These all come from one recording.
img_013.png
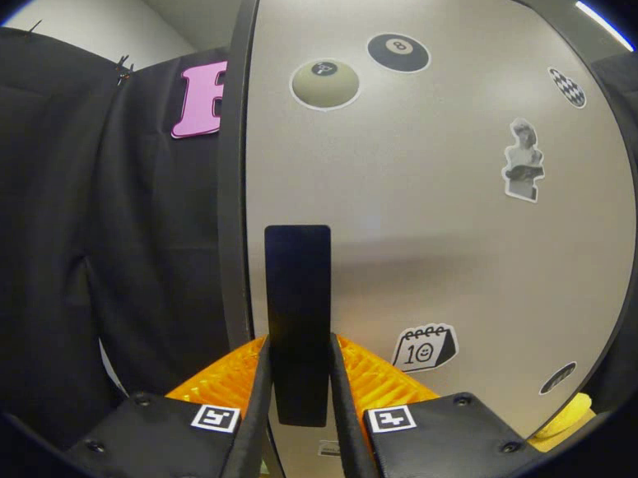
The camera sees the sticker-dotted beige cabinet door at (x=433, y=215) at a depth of 138 millimeters.
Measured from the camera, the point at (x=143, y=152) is 653 millimeters away.
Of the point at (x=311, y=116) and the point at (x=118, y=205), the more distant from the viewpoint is the point at (x=118, y=205).
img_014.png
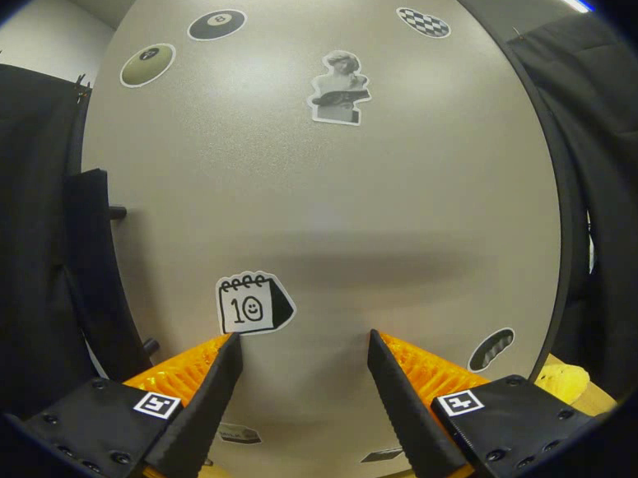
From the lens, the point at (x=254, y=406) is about 134 millimeters away.
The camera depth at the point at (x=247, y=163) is 128 millimeters.
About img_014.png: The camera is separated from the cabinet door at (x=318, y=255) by 134 millimeters.
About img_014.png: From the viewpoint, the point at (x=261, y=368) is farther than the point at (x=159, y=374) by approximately 52 millimeters.
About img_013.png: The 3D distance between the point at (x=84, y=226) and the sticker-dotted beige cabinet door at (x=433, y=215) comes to 1048 millimeters.
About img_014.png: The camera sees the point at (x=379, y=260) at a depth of 138 millimeters.
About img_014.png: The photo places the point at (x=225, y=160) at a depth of 127 millimeters.
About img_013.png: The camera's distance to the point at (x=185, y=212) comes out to 677 millimeters.
